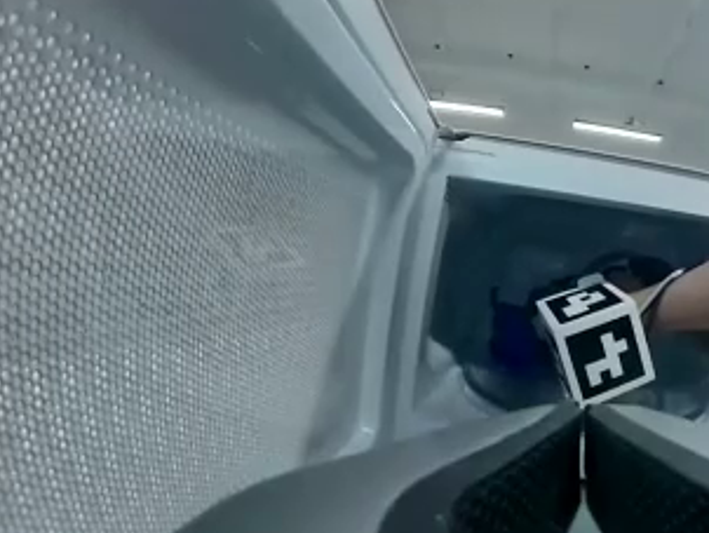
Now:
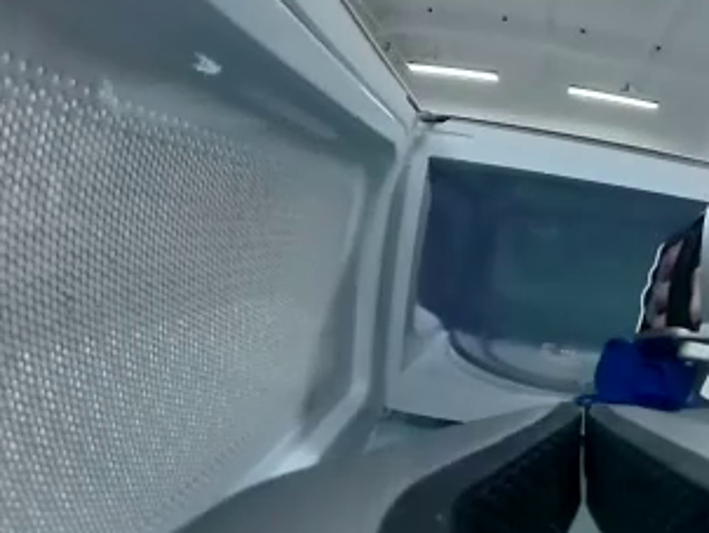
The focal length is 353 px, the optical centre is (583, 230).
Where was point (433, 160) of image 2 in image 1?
[451, 180]
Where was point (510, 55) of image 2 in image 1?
[516, 90]
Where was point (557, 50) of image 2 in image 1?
[562, 85]
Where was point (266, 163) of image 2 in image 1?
[270, 159]
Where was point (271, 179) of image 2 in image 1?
[274, 180]
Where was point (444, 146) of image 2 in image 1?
[464, 165]
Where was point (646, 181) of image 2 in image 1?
[679, 202]
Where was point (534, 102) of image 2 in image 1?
[539, 136]
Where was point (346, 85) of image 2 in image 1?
[367, 80]
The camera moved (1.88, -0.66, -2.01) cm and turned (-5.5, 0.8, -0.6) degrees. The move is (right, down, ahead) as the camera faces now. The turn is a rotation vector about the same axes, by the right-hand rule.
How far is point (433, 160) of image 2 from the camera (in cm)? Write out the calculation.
Match in image 1: (451, 180)
Lens distortion: too large to triangulate
Depth ≈ 26.4 cm
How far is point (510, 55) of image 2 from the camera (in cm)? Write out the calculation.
Match in image 1: (516, 90)
Lens distortion: too large to triangulate
Depth ≈ 518.0 cm
